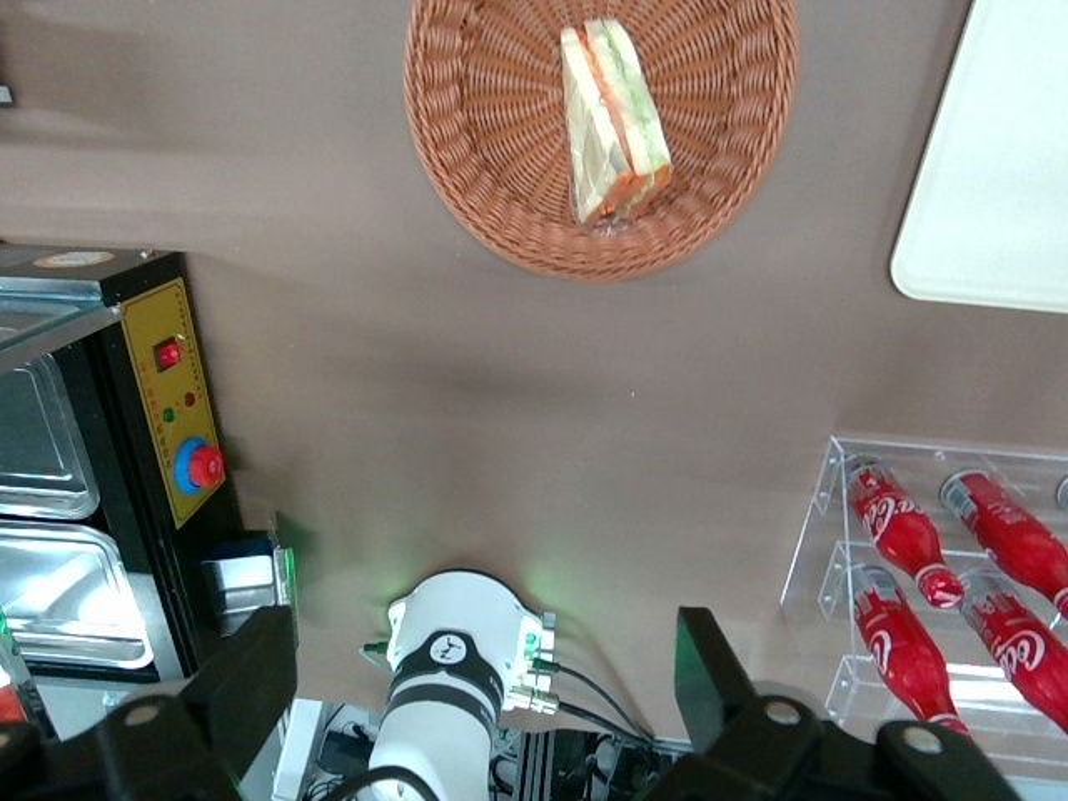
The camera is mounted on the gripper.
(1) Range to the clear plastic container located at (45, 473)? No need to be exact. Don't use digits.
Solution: Six hundred thirty millimetres.
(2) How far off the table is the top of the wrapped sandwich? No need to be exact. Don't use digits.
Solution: One hundred thirty-four millimetres.
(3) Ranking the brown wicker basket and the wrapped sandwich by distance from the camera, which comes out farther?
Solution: The brown wicker basket.
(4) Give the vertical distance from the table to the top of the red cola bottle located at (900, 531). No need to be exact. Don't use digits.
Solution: One hundred seventy-seven millimetres.
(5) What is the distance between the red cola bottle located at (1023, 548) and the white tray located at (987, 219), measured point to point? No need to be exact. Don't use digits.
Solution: Two hundred eighty-six millimetres.
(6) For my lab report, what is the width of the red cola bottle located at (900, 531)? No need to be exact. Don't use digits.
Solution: Forty-nine millimetres.
